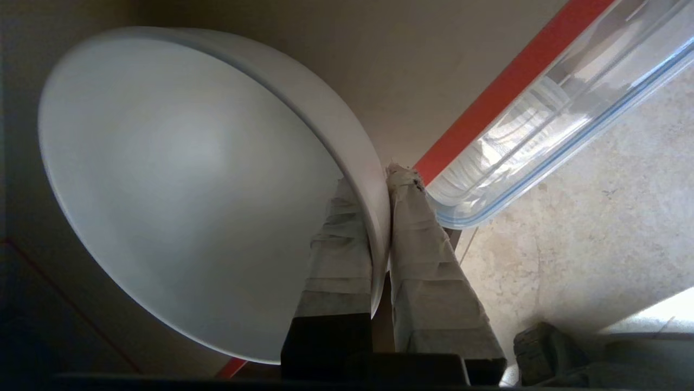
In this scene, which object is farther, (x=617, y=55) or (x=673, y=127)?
(x=673, y=127)

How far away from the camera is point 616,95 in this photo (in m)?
0.258

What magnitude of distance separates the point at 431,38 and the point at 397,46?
1.3cm

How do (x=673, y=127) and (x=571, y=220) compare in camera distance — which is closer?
(x=673, y=127)

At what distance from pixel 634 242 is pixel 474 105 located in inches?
24.03

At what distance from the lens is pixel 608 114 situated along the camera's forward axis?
263mm

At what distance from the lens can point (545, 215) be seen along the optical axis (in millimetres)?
610

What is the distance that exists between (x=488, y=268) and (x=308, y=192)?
0.633 meters

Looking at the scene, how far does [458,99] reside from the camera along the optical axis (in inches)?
4.99

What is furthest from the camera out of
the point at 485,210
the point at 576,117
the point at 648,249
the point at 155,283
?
the point at 648,249

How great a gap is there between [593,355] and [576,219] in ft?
0.936

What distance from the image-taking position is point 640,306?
0.589 meters

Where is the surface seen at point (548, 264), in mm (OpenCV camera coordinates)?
(364, 123, 638)

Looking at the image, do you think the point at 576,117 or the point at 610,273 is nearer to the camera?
the point at 576,117

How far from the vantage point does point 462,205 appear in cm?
34.9

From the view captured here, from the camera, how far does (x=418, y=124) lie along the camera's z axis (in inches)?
5.36

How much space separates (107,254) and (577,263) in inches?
27.32

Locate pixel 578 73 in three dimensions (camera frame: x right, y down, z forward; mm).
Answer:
(181, -99, 276)

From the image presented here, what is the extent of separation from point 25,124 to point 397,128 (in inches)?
11.36

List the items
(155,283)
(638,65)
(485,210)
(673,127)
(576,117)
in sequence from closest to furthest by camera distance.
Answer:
(155,283) < (638,65) < (576,117) < (485,210) < (673,127)

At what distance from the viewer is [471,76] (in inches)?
4.80

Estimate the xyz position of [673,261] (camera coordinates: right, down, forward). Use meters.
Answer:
(0.506, 0.100, 0.544)

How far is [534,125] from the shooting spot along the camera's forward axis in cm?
29.6
